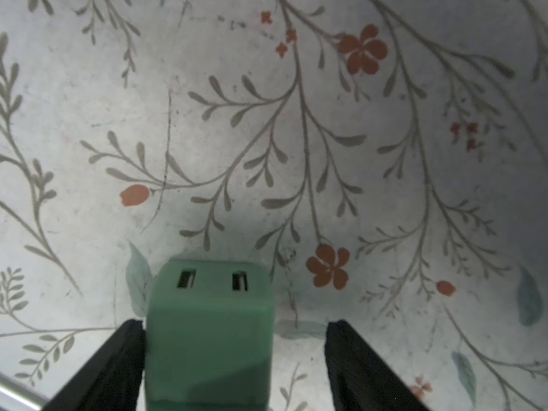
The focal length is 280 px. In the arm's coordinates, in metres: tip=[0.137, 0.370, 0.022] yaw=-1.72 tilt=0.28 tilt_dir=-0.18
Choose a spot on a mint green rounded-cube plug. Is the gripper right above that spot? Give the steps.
Mint green rounded-cube plug: at (211, 309)
Where the gripper would land: (244, 336)
Gap right in the picture ~ -0.009 m
Gap up in the picture ~ 0.016 m
Picture right, in the arm's axes = (cos(yaw), sin(yaw)) = (cos(-1.72), sin(-1.72)) = (-0.149, -0.989)
Picture up, in the arm's axes = (-sin(yaw), cos(yaw)) = (0.989, -0.149)
Move = gap right * picture right + gap up * picture up = -0.009 * (-0.149, -0.989) + 0.016 * (0.989, -0.149) = (0.017, 0.007) m
New position = tip + move = (0.137, 0.370) + (0.017, 0.007) = (0.154, 0.377) m
Distance to move = sqrt(0.017**2 + 0.007**2) = 0.018 m
Lined up (within 0.02 m)? 0.018 < 0.02, so yes
